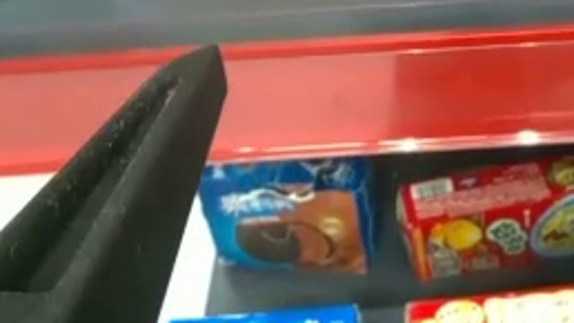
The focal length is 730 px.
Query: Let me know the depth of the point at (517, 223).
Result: 53.4 cm
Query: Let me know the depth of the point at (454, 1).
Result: 22.0 cm
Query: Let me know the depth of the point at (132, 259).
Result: 9.8 cm
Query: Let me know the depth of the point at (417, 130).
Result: 23.7 cm
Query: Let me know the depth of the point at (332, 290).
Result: 60.8 cm
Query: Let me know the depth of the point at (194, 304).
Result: 64.6 cm
